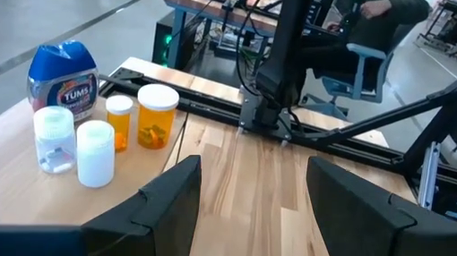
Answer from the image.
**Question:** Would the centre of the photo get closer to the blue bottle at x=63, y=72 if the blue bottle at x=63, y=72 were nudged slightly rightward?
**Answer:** yes

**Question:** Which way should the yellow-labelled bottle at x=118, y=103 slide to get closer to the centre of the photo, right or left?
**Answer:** right

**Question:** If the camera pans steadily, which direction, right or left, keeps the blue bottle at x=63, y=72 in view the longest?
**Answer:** left

